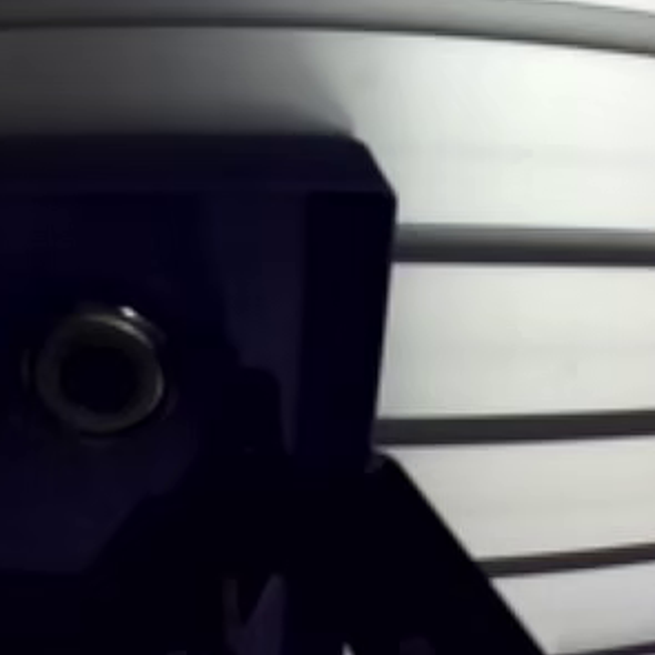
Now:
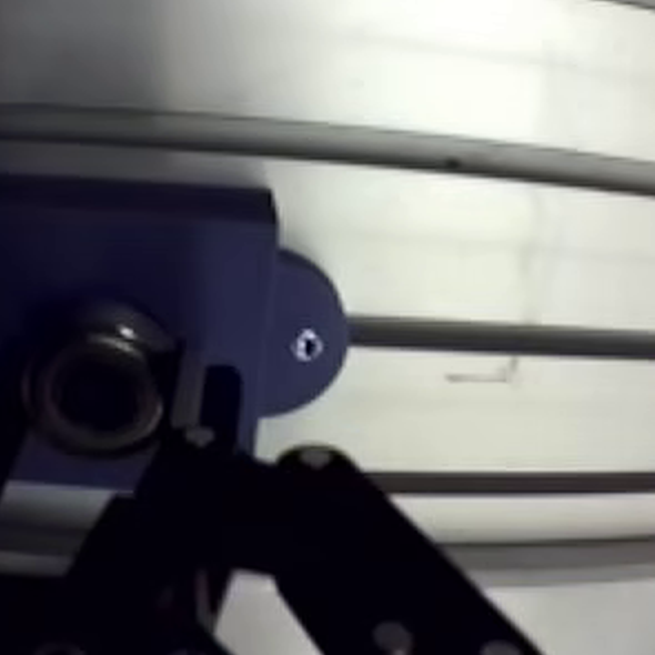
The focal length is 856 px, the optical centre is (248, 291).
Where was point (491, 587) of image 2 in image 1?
out of view
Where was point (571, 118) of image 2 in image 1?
out of view
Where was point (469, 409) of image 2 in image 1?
out of view
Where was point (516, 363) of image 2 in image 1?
out of view
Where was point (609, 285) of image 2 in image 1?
out of view
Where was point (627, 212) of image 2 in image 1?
out of view
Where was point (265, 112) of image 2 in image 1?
out of view
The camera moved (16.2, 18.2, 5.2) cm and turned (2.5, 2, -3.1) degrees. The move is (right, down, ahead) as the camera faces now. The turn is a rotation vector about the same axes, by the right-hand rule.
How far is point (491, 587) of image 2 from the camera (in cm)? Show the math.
Same point in image 1: out of view, so can't triangulate
Estimated depth ≈ 25.4 cm
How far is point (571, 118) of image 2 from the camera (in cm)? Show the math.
Same point in image 1: out of view, so can't triangulate
Estimated depth ≈ 20.3 cm
